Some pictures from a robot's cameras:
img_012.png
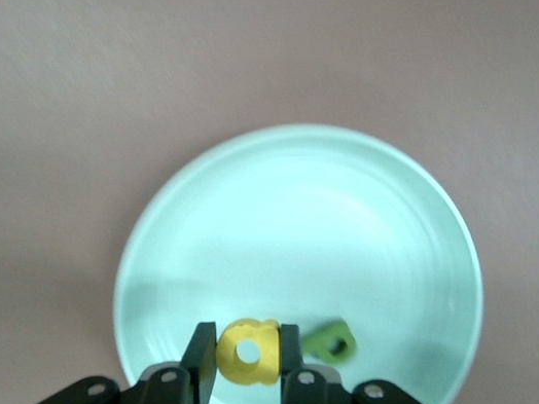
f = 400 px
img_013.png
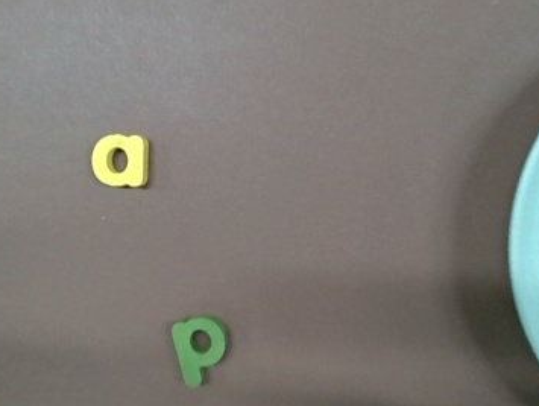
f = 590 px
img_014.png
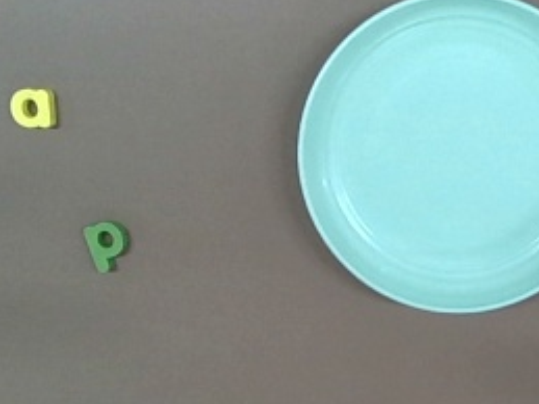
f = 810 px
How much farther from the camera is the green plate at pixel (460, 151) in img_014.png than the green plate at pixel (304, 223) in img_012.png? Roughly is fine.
276 millimeters
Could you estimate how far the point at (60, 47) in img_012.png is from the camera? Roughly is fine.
214 millimeters
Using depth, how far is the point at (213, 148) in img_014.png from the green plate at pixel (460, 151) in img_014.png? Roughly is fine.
160 millimeters
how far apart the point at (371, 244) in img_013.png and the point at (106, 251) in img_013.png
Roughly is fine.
128 millimeters
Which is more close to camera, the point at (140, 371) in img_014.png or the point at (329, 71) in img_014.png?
The point at (329, 71) in img_014.png
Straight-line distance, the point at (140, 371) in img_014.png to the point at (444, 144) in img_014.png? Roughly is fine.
265 millimeters
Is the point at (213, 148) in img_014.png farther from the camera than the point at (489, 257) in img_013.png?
Yes
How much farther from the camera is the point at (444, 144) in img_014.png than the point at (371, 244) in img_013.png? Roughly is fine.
226 millimeters
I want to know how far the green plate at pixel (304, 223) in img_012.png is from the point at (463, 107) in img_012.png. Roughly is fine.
119 millimeters
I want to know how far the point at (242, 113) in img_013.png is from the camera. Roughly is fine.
277 millimeters
